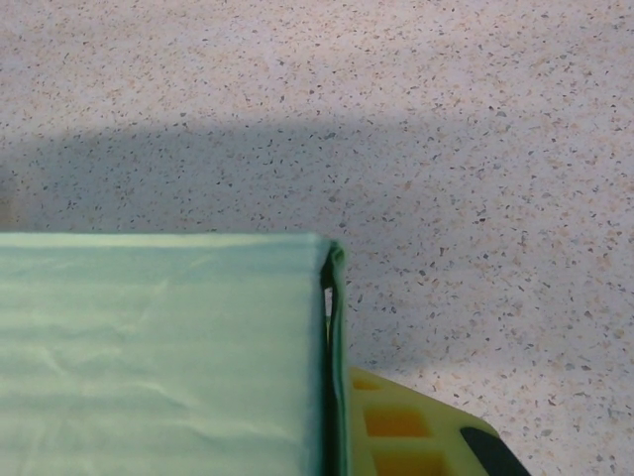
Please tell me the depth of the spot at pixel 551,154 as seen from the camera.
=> ~211 millimetres
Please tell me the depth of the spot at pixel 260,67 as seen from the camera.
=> ~274 millimetres
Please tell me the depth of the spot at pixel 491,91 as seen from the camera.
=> ~232 millimetres
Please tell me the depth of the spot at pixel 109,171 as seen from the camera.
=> ~265 millimetres
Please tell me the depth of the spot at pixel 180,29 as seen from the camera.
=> ~304 millimetres
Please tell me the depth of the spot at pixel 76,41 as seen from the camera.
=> ~323 millimetres
